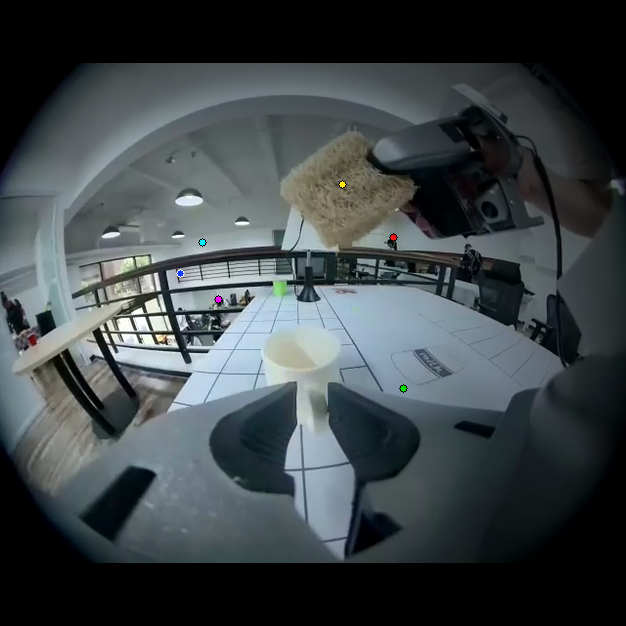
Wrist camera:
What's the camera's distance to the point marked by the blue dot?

5.59 meters

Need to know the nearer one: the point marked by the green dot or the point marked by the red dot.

The point marked by the green dot

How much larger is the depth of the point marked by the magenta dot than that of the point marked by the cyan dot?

1.64 meters

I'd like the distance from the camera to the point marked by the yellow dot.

0.08 meters

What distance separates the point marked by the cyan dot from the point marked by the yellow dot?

7.62 meters

